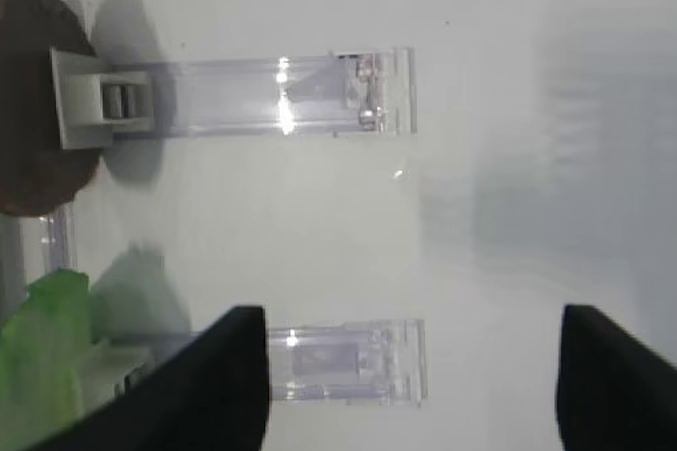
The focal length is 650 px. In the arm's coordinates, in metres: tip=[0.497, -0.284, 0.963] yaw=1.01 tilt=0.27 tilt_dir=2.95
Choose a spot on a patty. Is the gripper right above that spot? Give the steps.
Patty: pixel (17, 87)
Going straight down, the gripper lands at: (448, 221)
Gap right in the image ~ -0.151 m
Gap up in the image ~ 0.055 m
Image right, in the arm's axes = (cos(yaw), sin(yaw)) = (cos(1.01), sin(1.01)) = (0.532, 0.847)
Image up, in the arm's axes = (-sin(yaw), cos(yaw)) = (-0.847, 0.532)
Move = gap right * image right + gap up * image up = -0.151 * (0.532, 0.847) + 0.055 * (-0.847, 0.532) = (-0.127, -0.099) m
Goal = tip + move = (0.497, -0.284) + (-0.127, -0.099) = (0.370, -0.383) m
Distance to move = sqrt((-0.127)**2 + (-0.099)**2) = 0.161 m
Lined up (within 0.02 m)? 0.161 >= 0.02, so no
